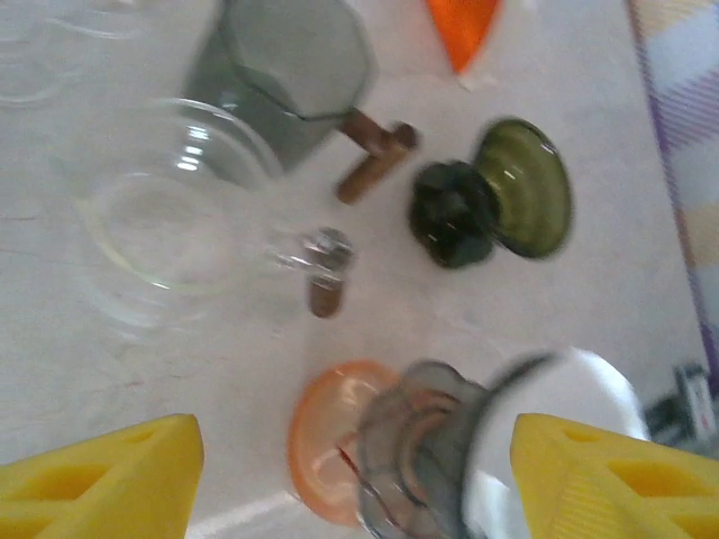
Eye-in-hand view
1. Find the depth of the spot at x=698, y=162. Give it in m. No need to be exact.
0.62
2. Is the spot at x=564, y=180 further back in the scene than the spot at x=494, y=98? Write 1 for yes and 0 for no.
0
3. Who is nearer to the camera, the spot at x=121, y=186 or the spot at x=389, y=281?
spot at x=121, y=186
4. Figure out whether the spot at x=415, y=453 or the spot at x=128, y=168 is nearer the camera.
spot at x=415, y=453
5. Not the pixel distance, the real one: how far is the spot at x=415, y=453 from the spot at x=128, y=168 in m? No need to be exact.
0.22
